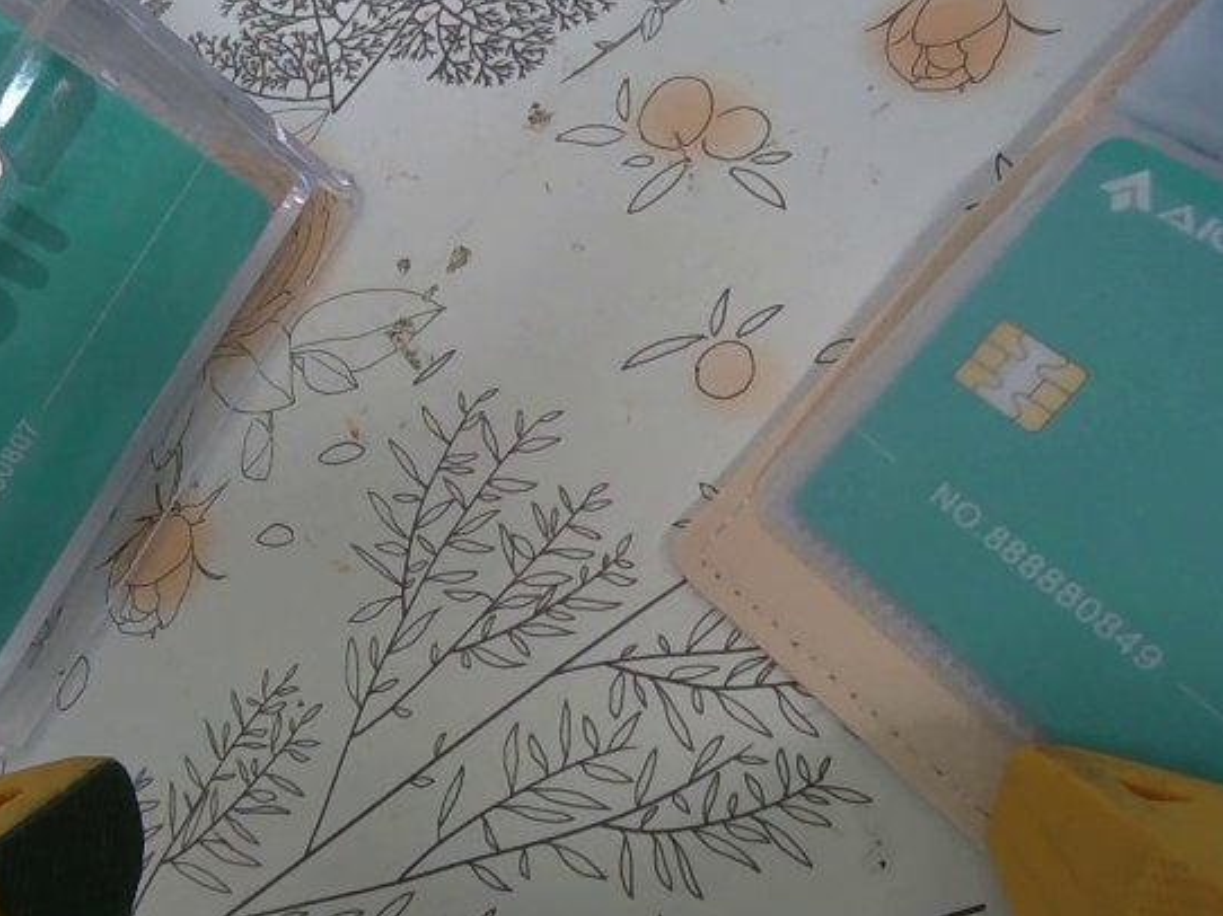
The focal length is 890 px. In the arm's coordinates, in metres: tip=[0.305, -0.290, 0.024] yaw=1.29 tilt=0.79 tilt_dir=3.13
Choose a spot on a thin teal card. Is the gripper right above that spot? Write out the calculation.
Thin teal card: pixel (1054, 488)
Spot straight below the gripper: (602, 791)
Offset right in the picture ≈ 0.054 m
Offset up in the picture ≈ 0.032 m
Picture right, in the arm's axes = (cos(yaw), sin(yaw)) = (cos(1.29), sin(1.29)) = (0.277, 0.961)
Picture up, in the arm's axes = (-sin(yaw), cos(yaw)) = (-0.961, 0.277)
Move = offset right · picture right + offset up · picture up = 0.054 · (0.277, 0.961) + 0.032 · (-0.961, 0.277) = (-0.016, 0.061) m
Target = tip + move = (0.305, -0.290) + (-0.016, 0.061) = (0.289, -0.229) m
Distance to move = √((-0.016)² + 0.061²) = 0.063 m
Lined up (within 0.02 m)? 0.063 ≥ 0.02, so no
